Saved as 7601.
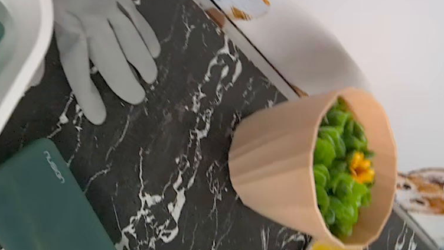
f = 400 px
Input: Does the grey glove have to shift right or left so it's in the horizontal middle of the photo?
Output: right
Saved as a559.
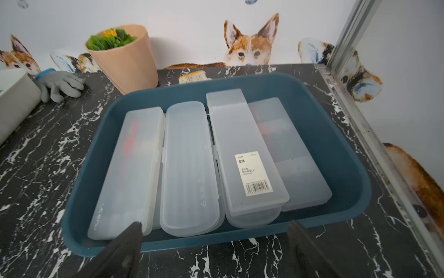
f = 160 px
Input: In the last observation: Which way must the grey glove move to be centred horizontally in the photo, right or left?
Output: right
